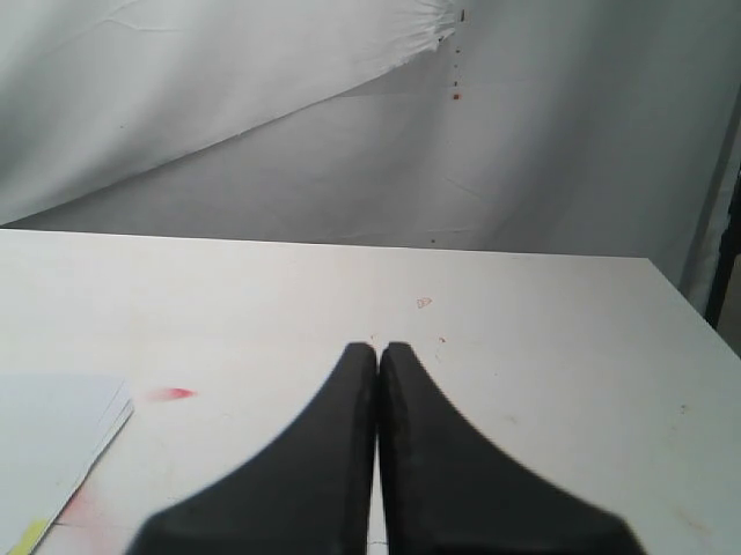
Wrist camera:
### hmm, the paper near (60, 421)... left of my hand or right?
Left.

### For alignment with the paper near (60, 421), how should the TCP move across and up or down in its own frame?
Left by 211 millimetres, down by 173 millimetres.

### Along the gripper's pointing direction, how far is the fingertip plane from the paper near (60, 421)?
Around 233 millimetres.

